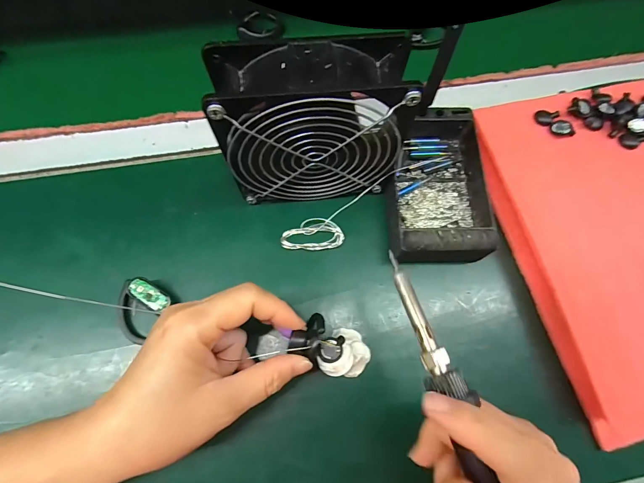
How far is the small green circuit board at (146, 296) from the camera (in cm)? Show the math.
Edge pixels: (130, 281), (167, 307)
Physical span ≈ 3.3 cm
Span in the image = √((167 - 130)² + (307 - 281)²) = 45 px
Focal length ≈ 330 px
Distance from the camera = focal length · physical span / span in the image = 330 · 3.3 / 45 = 24.2 cm
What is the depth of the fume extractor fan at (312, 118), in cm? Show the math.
Edge pixels: (204, 111), (413, 111)
Physical span ≈ 14.6 cm
Span in the image = 413 - 204 = 209 px
Distance from the camera = focal length · physical span / span in the image = 330 · 14.6 / 209 = 23.1 cm
